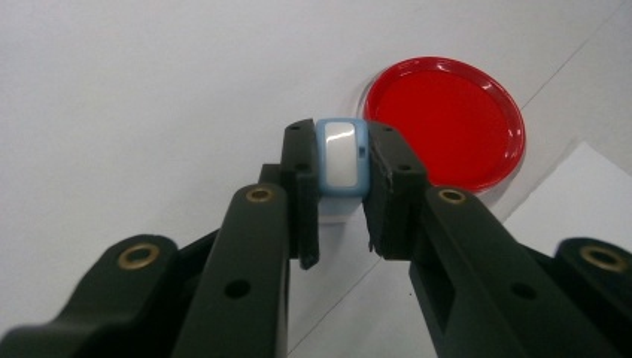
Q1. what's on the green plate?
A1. the plate is red, not green

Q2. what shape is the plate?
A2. round

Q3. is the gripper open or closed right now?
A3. closed on an object

Q4. depth of the red dish @ x=449, y=123
I need it in cm. Reply in plain English.
A4. The camera is 15.2cm from the red dish @ x=449, y=123.

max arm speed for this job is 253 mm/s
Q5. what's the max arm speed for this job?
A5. 253 mm/s

